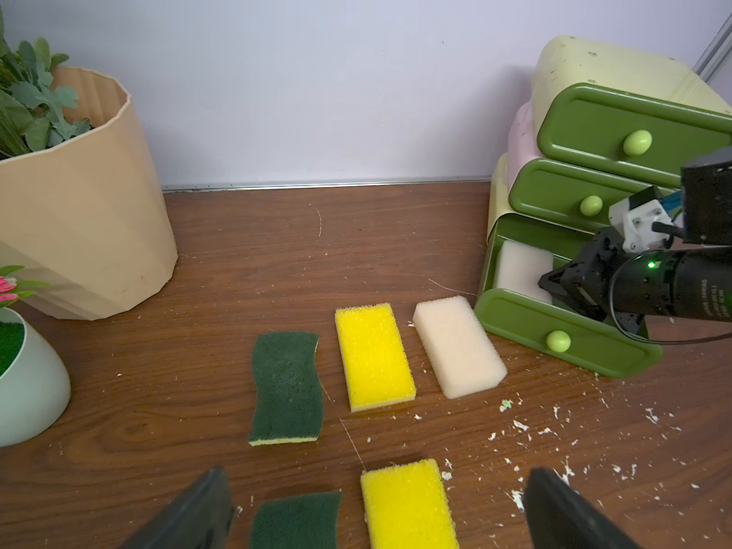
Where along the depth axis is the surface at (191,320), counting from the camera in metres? around 0.371 meters
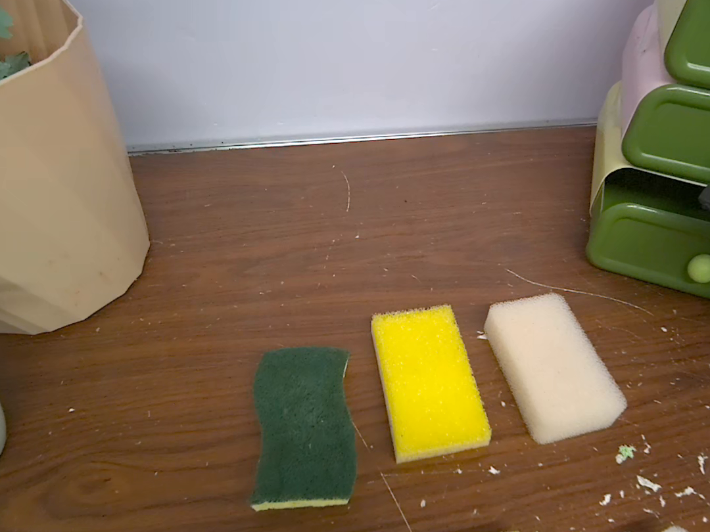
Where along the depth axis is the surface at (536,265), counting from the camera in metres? around 0.431 meters
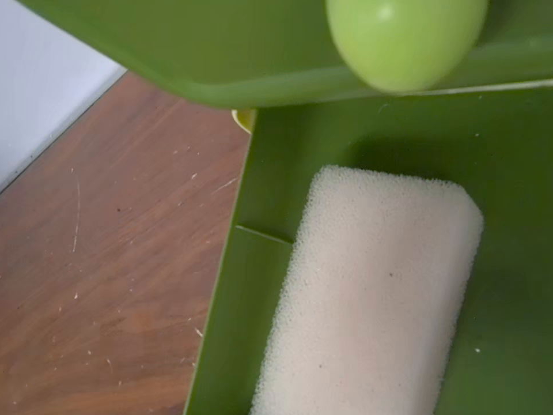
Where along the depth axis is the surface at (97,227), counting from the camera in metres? around 0.395 meters
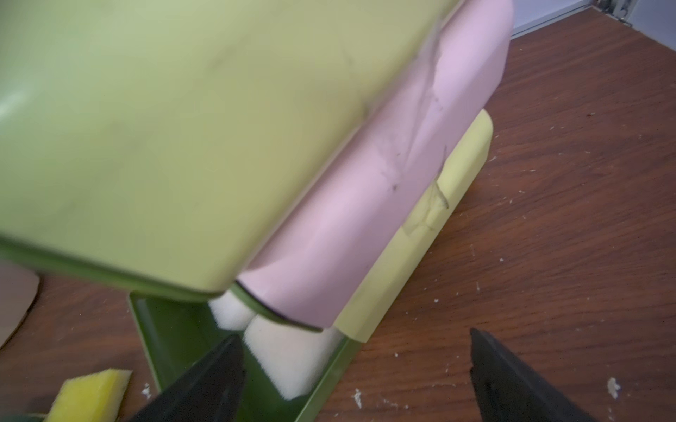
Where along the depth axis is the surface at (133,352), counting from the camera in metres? around 0.276 meters
